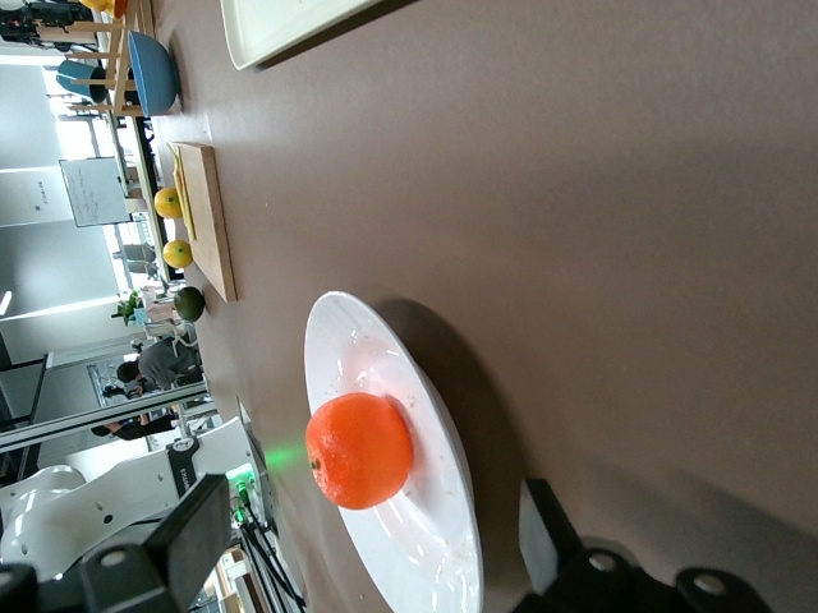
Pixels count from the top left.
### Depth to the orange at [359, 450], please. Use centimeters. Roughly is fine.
30 centimeters.

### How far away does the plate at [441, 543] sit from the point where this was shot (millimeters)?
312 millimeters.

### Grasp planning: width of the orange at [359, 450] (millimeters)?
66 millimeters.

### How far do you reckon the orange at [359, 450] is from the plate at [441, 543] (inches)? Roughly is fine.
3 inches.

